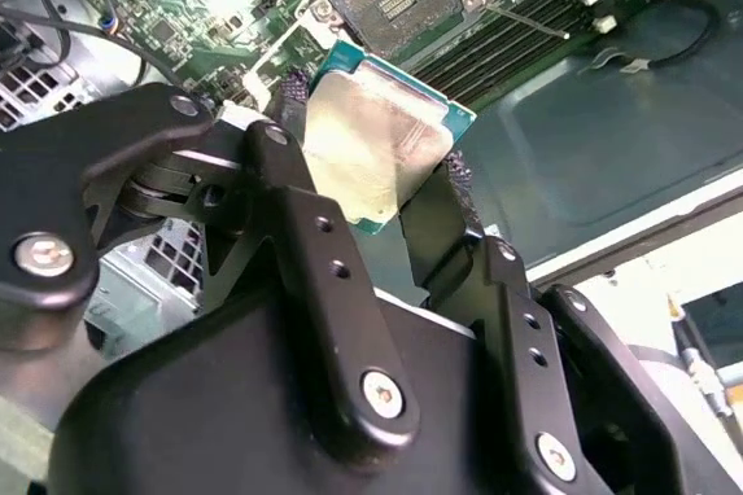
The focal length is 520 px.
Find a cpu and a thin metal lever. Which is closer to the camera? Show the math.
Cpu: pixel (371, 152), depth ≈ 14.6 cm
Thin metal lever: pixel (550, 29), depth ≈ 30.1 cm
Comparison: 14.6 < 30.1
Closer: cpu
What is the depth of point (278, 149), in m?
0.106
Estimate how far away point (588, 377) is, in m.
0.100
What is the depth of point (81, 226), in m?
0.067
